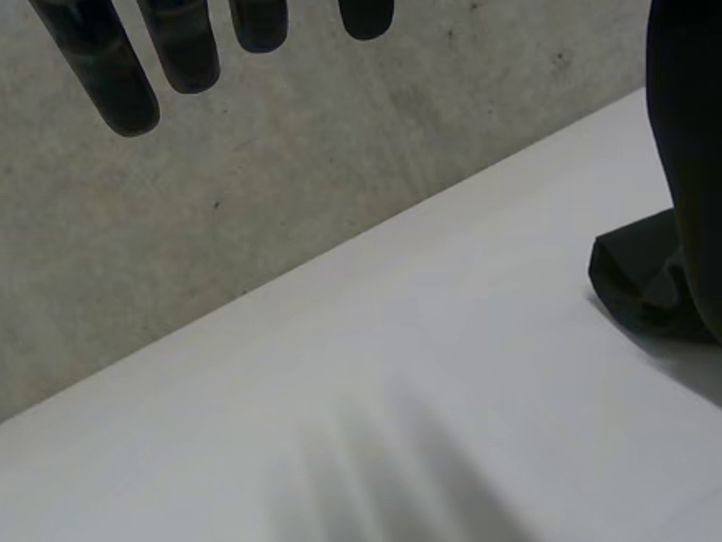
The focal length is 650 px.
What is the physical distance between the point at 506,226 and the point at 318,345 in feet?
0.60

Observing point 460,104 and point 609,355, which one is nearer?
point 609,355

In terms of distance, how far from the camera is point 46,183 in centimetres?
64.7

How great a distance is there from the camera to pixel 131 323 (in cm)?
69.5

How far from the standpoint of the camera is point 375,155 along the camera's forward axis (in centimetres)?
71.4

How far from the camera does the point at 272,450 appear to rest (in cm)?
37.2

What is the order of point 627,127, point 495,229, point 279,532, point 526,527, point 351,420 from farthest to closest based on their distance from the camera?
point 627,127
point 495,229
point 351,420
point 279,532
point 526,527

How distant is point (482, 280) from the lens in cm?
45.5

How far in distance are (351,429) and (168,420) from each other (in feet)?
0.63

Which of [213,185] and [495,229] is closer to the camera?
[495,229]

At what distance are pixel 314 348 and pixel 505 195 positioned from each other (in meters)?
0.25

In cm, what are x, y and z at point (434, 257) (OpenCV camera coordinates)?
(6.2, -1.1, 54.2)

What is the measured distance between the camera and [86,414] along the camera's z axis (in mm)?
584

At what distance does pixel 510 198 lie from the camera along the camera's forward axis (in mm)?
595

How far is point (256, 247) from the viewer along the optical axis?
0.71 metres

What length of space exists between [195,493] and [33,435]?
1.030ft

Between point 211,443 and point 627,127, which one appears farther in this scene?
point 627,127

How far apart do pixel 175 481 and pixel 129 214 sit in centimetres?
35.9

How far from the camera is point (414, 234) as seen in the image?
0.63 metres

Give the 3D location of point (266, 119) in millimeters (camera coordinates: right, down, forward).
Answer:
(-98, -158, 680)

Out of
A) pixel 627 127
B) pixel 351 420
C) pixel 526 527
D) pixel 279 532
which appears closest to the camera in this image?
pixel 526 527

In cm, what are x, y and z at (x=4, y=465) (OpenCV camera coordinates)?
(-30.7, 16.8, 56.2)

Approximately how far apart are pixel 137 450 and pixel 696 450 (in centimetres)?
36.7
